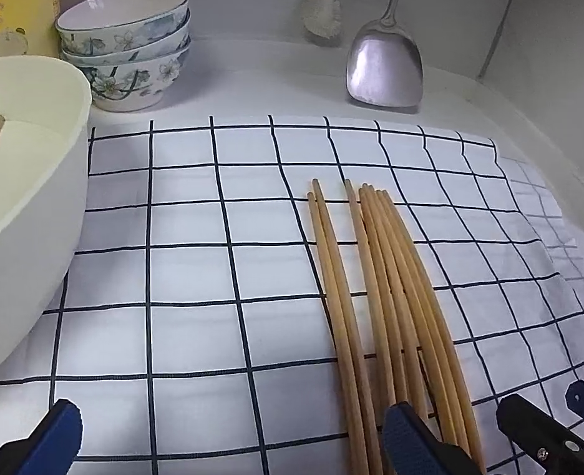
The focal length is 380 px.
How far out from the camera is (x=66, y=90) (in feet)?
0.671

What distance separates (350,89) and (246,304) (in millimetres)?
279

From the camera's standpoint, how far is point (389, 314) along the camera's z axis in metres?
0.208

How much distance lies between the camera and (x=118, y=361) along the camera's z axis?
0.158 metres

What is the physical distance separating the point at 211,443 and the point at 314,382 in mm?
57

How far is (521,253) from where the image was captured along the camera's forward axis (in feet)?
0.933

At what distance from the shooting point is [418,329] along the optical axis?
20.7 centimetres

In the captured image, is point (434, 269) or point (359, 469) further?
point (434, 269)

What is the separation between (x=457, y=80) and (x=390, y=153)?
285 millimetres

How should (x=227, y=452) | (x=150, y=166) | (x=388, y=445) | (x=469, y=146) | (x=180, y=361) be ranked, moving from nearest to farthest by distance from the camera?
(x=388, y=445)
(x=227, y=452)
(x=180, y=361)
(x=150, y=166)
(x=469, y=146)

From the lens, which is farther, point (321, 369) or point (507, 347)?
point (507, 347)

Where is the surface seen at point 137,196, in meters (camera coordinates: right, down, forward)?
(-0.100, -0.029, 0.238)

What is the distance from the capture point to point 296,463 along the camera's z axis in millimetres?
144

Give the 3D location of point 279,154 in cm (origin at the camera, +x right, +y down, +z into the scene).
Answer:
(-0.9, -6.4, 29.0)

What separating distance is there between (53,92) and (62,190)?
131mm

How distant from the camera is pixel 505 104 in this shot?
470mm

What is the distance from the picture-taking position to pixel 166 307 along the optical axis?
7.26 inches

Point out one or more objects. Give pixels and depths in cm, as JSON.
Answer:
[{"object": "white oval basin", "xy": [34, 267], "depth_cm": 13.2}, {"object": "white checked cloth", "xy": [183, 267], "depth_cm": 20.4}, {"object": "hanging steel spatula", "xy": [386, 67], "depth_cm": 36.2}, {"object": "brush", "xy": [324, 14], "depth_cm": 37.7}]
